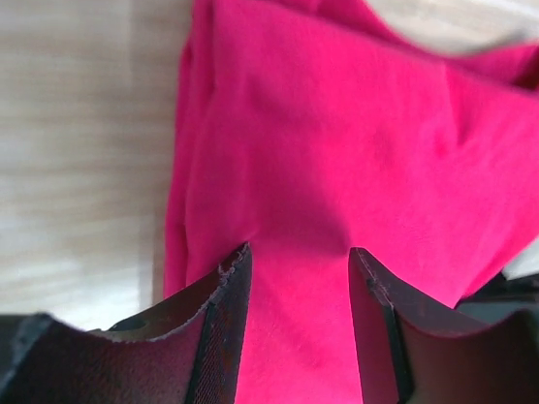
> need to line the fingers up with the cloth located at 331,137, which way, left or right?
Right
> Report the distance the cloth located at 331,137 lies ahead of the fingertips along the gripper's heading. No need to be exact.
Approx. 0.03 meters
